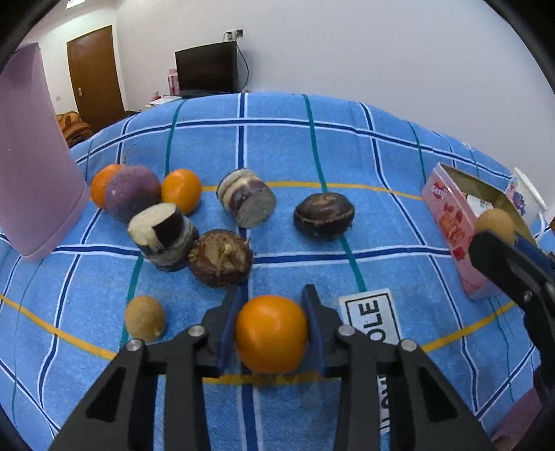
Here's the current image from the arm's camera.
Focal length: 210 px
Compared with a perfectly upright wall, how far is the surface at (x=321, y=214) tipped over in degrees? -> 71°
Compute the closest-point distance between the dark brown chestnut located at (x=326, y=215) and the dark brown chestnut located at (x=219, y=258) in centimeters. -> 4.1 centimetres
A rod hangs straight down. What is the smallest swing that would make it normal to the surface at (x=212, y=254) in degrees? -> 15°
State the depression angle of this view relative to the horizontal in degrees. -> 47°
